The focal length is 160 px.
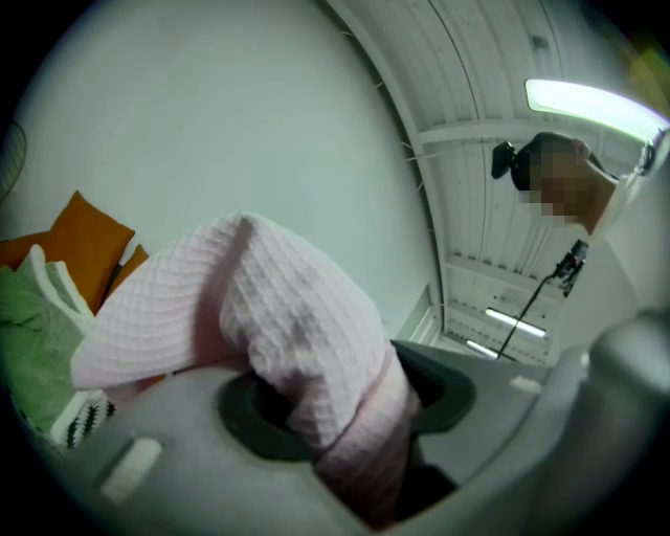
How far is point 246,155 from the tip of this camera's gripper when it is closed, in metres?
0.94

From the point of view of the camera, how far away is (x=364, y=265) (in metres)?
1.41

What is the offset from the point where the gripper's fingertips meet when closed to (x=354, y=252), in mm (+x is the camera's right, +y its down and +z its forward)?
(125, -177, 1170)

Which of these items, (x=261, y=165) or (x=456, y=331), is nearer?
(x=261, y=165)

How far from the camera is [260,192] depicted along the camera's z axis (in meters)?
0.74

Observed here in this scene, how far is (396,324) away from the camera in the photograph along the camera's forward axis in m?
2.26

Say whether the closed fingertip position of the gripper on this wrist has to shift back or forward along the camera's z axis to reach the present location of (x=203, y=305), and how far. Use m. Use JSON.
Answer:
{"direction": "back", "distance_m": 0.026}

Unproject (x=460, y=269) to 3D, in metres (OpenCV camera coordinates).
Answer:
(1.957, 0.026, 2.173)

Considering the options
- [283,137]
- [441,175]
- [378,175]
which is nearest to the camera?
[283,137]

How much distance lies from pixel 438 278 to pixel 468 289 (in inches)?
28.79

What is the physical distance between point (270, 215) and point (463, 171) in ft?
5.98

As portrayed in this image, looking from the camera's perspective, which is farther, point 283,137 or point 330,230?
point 330,230

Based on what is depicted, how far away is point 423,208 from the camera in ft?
5.98

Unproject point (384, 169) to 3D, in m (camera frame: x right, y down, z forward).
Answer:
(0.407, -0.867, 1.222)

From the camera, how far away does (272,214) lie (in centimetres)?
81.4

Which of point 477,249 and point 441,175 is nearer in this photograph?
point 441,175

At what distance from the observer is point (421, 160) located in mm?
1253

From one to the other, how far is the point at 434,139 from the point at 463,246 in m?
1.67

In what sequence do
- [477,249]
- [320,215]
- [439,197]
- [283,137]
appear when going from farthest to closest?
[477,249] > [439,197] > [320,215] > [283,137]

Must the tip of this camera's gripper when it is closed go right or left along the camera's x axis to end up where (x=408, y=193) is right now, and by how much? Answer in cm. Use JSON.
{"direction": "right", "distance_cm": 75.1}

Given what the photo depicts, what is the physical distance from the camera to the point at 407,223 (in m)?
1.67

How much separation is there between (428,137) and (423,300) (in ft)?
11.12

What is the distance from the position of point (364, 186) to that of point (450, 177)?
1085mm

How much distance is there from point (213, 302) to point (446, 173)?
6.749 feet

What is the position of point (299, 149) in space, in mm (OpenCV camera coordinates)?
(-223, -695, 783)

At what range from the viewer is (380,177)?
4.000 feet

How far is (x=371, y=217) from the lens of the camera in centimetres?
128.2
